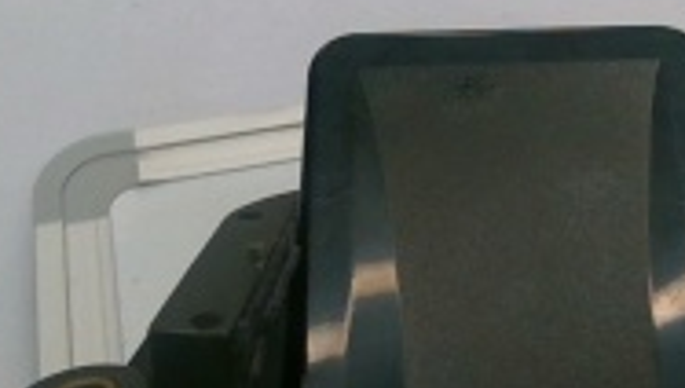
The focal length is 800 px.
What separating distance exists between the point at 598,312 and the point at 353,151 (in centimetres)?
3.3

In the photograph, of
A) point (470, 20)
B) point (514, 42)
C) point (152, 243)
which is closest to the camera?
point (514, 42)

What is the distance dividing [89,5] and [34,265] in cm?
10.2

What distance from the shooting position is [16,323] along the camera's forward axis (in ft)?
0.630

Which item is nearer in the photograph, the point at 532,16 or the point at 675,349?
the point at 675,349

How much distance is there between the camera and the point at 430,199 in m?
0.088

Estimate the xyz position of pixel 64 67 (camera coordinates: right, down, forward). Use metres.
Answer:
(-0.079, -0.036, 0.241)

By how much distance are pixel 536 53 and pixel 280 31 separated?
16.3 centimetres

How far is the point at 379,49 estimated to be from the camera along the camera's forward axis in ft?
0.328

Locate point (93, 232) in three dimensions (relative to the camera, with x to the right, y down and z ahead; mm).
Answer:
(-58, 9, 194)

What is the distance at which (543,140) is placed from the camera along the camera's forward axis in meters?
0.091

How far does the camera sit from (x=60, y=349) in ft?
0.578

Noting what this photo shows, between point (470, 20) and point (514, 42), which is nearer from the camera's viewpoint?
point (514, 42)

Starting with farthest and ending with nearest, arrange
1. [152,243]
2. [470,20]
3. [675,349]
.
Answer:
[470,20] → [152,243] → [675,349]

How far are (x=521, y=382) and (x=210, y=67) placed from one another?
0.599 feet

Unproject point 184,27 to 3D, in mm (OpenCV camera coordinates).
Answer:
(-47, -50, 252)

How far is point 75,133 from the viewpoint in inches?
8.93

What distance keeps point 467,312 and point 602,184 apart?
22 millimetres

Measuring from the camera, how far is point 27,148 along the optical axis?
0.733 feet

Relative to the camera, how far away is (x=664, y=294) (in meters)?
0.080

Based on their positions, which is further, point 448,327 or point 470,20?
point 470,20

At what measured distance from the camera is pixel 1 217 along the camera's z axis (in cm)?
21.0
